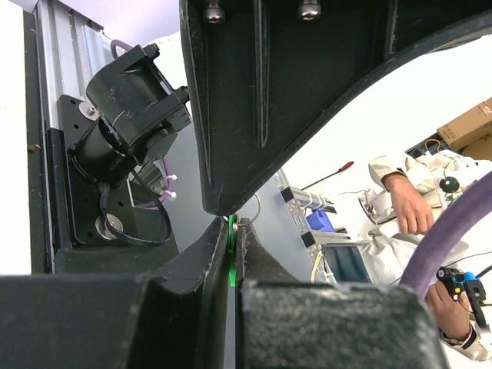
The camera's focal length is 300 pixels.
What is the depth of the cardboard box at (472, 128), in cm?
172.8
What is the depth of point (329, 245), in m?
0.752
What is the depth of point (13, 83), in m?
0.327
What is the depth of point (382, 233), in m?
0.913
